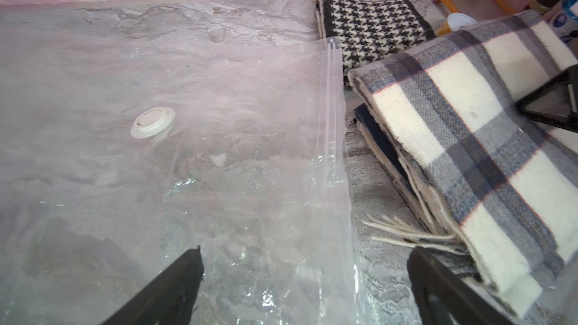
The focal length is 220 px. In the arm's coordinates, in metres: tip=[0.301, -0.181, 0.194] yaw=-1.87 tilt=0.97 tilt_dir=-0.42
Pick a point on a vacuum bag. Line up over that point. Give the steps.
Vacuum bag: at (200, 163)
Going straight down, the gripper lands at: (279, 257)
Offset right in the picture ≈ -0.111 m
Offset up in the picture ≈ 0.104 m
Picture right, in the arm's axes = (cos(yaw), sin(yaw)) = (cos(-1.87), sin(-1.87)) = (-0.295, -0.956)
Picture up, in the arm's axes = (-sin(yaw), cos(yaw)) = (0.956, -0.295)
Move = offset right × picture right + offset up × picture up = -0.111 × (-0.295, -0.956) + 0.104 × (0.956, -0.295) = (0.132, 0.075) m
Goal = tip + move = (0.301, -0.181) + (0.132, 0.075) = (0.433, -0.106) m
Length of the move = √(0.132² + 0.075²) = 0.152 m
Lined up already (within 0.02 m)? 0.152 ≥ 0.02, so no
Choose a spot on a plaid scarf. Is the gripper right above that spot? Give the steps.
Plaid scarf: at (483, 147)
Going straight down, the gripper lands at: (279, 257)
Offset right in the picture ≈ 0.211 m
Offset up in the picture ≈ 0.101 m
Picture right, in the arm's axes = (cos(yaw), sin(yaw)) = (cos(-1.87), sin(-1.87)) = (-0.295, -0.956)
Picture up, in the arm's axes = (-sin(yaw), cos(yaw)) = (0.956, -0.295)
Move = offset right × picture right + offset up × picture up = 0.211 × (-0.295, -0.956) + 0.101 × (0.956, -0.295) = (0.034, -0.232) m
Goal = tip + move = (0.301, -0.181) + (0.034, -0.232) = (0.335, -0.413) m
Length of the move = √(0.034² + (-0.232)²) = 0.234 m
Lined up (within 0.02 m)? 0.234 ≥ 0.02, so no
